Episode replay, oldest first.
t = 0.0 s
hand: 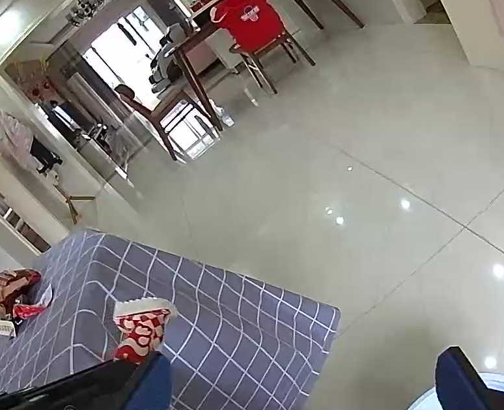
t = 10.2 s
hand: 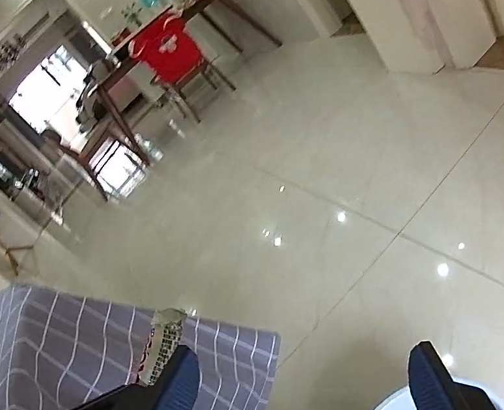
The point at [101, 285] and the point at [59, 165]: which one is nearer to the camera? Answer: point at [101, 285]
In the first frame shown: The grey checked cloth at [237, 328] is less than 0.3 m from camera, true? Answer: no
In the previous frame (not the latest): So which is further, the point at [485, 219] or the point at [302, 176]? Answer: point at [302, 176]
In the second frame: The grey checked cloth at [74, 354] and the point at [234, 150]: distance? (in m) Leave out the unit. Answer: 1.89
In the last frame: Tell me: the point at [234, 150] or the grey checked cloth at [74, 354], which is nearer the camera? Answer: grey checked cloth at [74, 354]
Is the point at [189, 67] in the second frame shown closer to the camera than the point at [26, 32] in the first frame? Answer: yes
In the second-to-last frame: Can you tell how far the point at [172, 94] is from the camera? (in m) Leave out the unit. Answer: 3.29
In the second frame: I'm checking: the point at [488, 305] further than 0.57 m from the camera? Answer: yes
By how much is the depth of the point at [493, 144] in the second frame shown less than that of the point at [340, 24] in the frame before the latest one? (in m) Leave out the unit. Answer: 2.27
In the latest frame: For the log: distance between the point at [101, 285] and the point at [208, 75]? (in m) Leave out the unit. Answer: 2.19
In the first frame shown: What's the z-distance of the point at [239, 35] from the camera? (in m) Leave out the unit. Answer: 2.73
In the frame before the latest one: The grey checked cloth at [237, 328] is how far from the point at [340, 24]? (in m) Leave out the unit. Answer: 3.47
